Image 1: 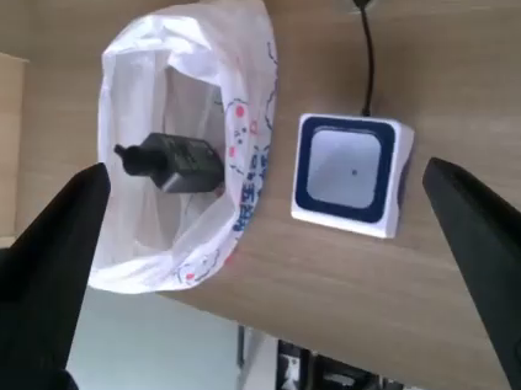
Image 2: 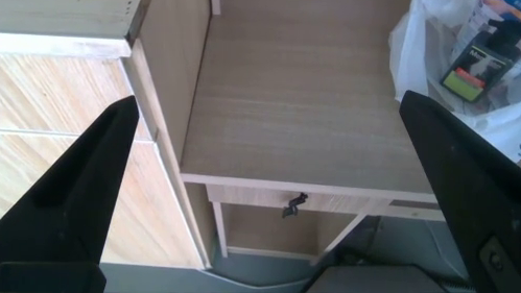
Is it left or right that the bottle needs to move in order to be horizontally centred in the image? left
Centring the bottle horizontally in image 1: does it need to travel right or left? right
